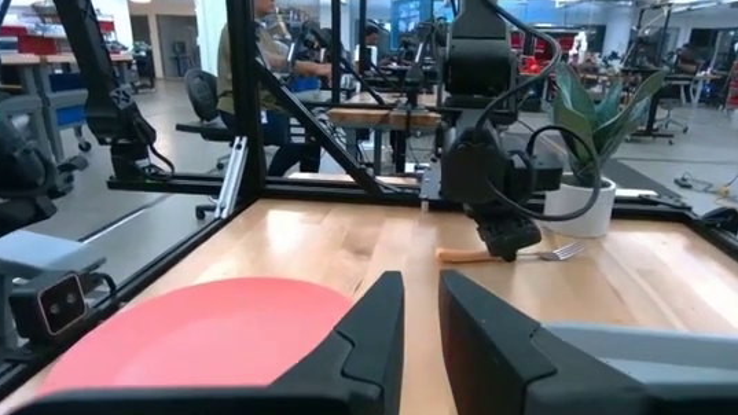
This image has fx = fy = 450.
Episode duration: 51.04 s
**does the camera sit more than 100 mm from the point at (349, 353)
Write 1 for yes and 0 for no.**
0

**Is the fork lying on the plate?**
No, the fork is lying on the wooden tabletop.

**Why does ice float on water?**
Ice floats because it is less dense than liquid water.

**Depth check: is the point at (263, 322) in front of the fork located at (463, 256) from the camera's point of view? Write 1 for yes and 0 for no.**
1

**Work out how far the point at (349, 353) is from the point at (166, 17). (in mm) Number only.**
5840

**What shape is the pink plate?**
Round

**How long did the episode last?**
51.04 s

**How much is the distance from the fork located at (463, 256) to the point at (661, 368) (mm)? Number only.**
256

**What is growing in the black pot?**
The pot is white; a leafy plant

